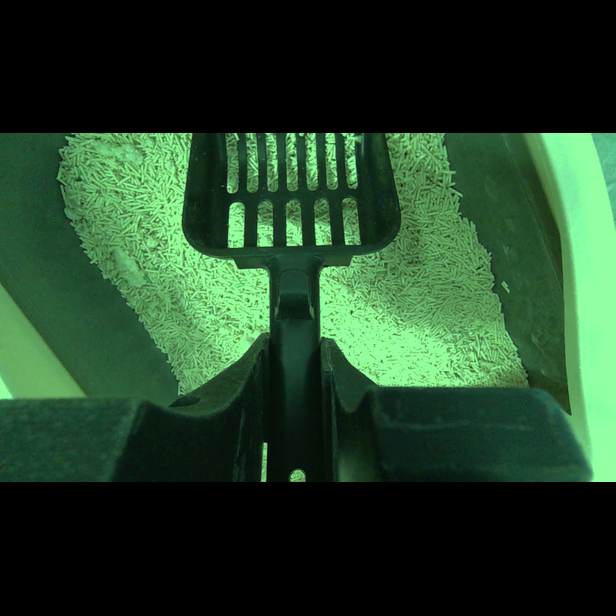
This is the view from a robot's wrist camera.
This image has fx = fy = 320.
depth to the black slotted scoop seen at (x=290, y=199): 17.3 centimetres.
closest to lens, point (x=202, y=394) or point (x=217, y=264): Point (x=202, y=394).
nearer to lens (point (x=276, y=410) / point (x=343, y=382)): Point (x=343, y=382).
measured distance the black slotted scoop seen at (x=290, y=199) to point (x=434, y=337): 13.0 centimetres.
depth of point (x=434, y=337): 21.4 centimetres.
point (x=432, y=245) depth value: 19.9 centimetres.
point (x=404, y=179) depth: 18.5 centimetres.
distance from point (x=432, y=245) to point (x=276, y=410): 14.4 centimetres.
